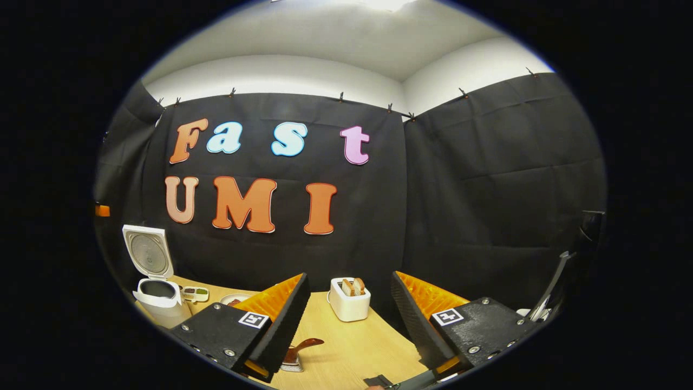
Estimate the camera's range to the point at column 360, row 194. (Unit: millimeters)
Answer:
1012 millimeters.
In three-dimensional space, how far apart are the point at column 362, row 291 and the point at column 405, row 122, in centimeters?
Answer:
137.6 centimeters.
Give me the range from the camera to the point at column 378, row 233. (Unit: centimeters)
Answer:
101.6 centimeters.
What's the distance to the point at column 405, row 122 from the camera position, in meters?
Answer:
1.264 meters.
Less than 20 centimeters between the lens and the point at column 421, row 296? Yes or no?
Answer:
Yes.
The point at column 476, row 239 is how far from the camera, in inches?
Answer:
25.2 inches.
